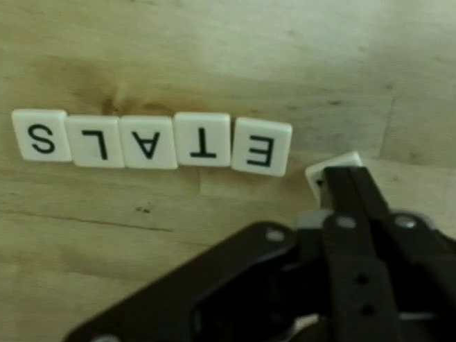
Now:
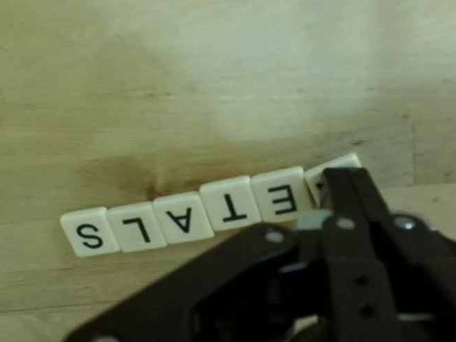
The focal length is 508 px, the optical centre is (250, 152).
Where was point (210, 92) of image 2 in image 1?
[196, 12]
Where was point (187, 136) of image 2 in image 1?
[160, 54]
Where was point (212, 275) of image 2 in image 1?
on the gripper
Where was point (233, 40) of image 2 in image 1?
out of view
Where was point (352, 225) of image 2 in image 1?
on the gripper
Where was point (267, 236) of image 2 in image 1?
on the gripper
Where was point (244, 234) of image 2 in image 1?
on the gripper
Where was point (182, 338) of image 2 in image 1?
on the gripper
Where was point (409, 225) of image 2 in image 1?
on the gripper
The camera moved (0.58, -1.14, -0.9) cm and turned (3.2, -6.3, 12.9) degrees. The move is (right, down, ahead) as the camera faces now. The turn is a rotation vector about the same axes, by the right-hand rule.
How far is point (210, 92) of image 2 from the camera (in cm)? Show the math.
In image 1: (196, 12)
Lens distortion: small
Corrected for the turn = (196, 12) rotated by (-3.2, 6.3, -12.9) degrees = (226, 52)
Parallax in y = 52 - 92 = -40 px
Pixels from centre = 52 - 152 = -100 px
Depth = (focal length · move down - pixels from centre · move ahead) / parallax = (508 · (-1.14) - (-100) · (-0.9)) / (-40) = (-579.12 - 90) / (-40) = -669.12 / (-40) = 16.7 cm
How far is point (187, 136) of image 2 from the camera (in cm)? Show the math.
In image 1: (160, 54)
Lens distortion: small
Corrected for the turn = (160, 54) rotated by (-3.2, 6.3, -12.9) degrees = (201, 100)
Parallax in y = 100 - 136 = -36 px
Pixels from centre = 100 - 152 = -52 px
Depth = (focal length · move down - pixels from centre · move ahead) / parallax = (508 · (-1.14) - (-52) · (-0.9)) / (-36) = (-579.12 - 46.8) / (-36) = -625.92 / (-36) = 17.4 cm
